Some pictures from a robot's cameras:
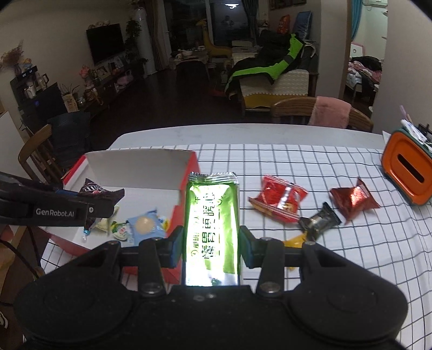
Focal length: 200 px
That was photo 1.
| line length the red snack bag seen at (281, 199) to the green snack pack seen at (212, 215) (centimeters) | 24.4 |
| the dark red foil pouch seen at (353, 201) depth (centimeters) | 31.8 |
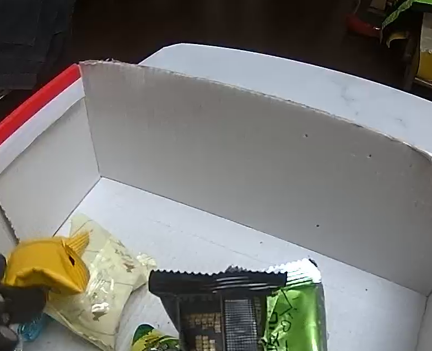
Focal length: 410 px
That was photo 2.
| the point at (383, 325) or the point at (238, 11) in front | point at (383, 325) |
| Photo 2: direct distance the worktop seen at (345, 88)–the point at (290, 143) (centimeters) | 25.4 |
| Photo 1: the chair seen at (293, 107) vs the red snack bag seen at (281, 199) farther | chair |
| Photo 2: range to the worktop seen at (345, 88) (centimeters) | 45.5 |
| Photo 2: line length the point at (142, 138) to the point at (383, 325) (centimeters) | 20.9 |
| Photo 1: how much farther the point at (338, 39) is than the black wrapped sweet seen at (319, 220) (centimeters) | 97.7 |
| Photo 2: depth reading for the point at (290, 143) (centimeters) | 24.0 |
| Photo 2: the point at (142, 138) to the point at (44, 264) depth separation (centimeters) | 10.8 |
